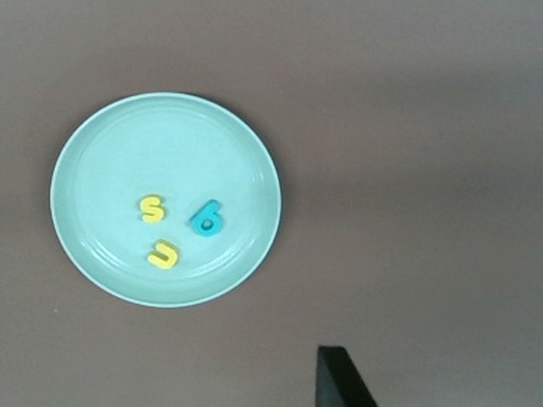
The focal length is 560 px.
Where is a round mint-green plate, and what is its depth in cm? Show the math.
Position in the image: (178, 147)
Edge pixels: (50, 199), (280, 199)
Apparent size = 280 - 50 = 230 px
Actual size ≈ 19.8 cm
Distance = focal length * actual size / apparent size = 560 * 19.8 / 230 = 48.2 cm
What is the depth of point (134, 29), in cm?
45.8
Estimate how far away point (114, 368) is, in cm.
56.0
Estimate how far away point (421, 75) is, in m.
0.47
